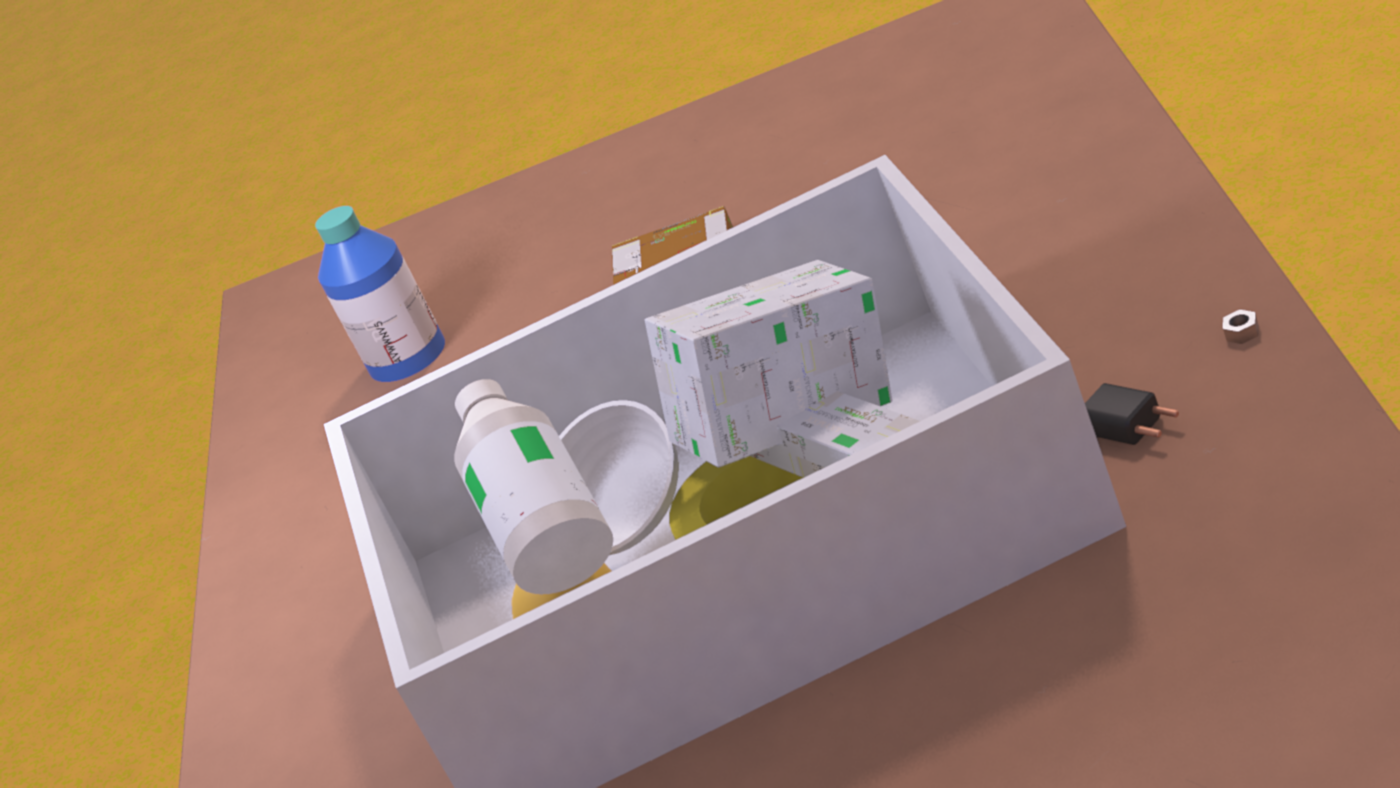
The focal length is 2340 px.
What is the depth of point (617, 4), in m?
4.106
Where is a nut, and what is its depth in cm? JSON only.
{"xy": [1240, 326], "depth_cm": 141.7}
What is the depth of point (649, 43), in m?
3.924
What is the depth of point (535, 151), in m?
3.747
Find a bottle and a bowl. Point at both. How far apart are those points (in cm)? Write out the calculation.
Bottle: pixel (528, 492), depth ≈ 132.7 cm
Bowl: pixel (625, 467), depth ≈ 145.6 cm
Gap in the image plane ≈ 5.2 cm
Depth gap = 145.6 - 132.7 = 12.9 cm
Straight-line distance = √(gap in the image plane² + depth gap²) = √(5.2² + 12.9²) = 13.9 cm
